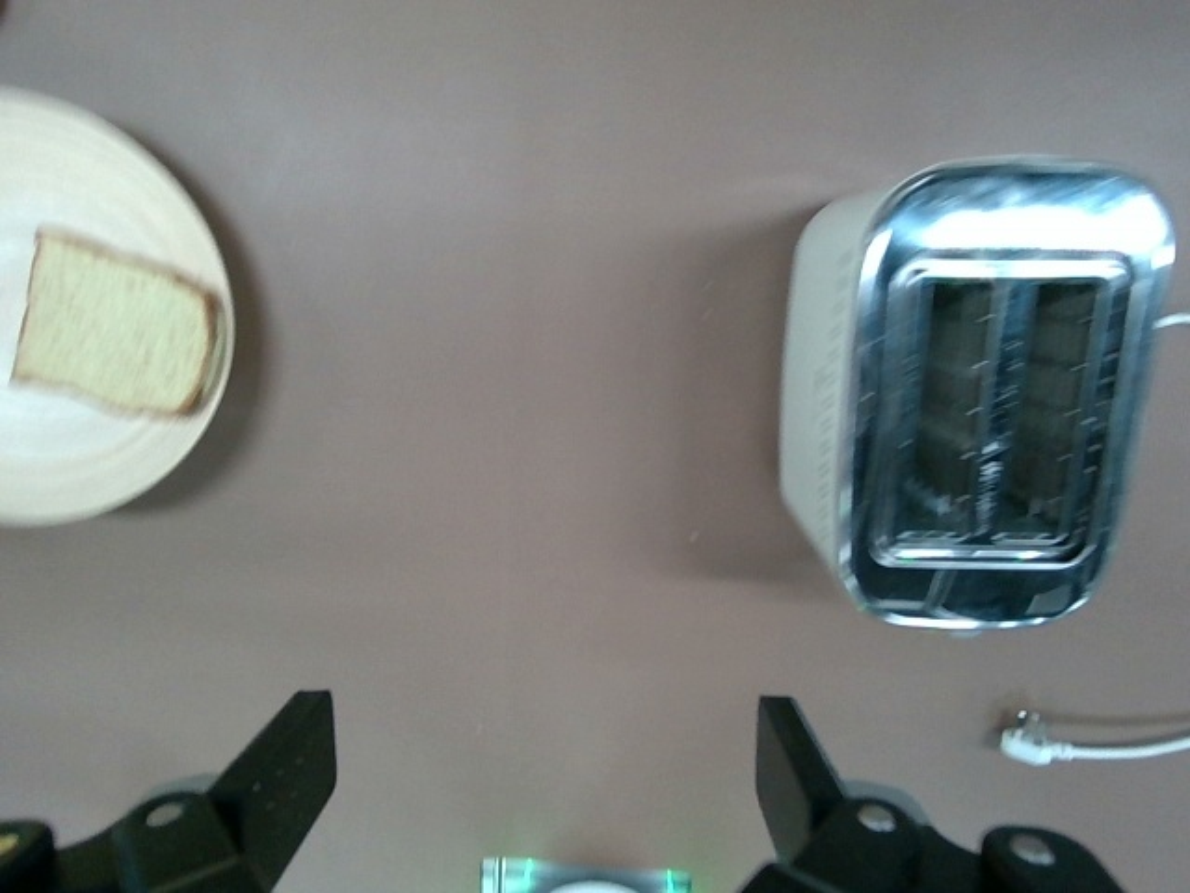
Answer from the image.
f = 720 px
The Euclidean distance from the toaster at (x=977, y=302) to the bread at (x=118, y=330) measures 0.583 metres.
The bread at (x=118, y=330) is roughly 0.143 metres across.
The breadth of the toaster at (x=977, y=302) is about 0.211 metres.
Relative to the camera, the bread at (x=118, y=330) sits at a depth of 0.536 metres.
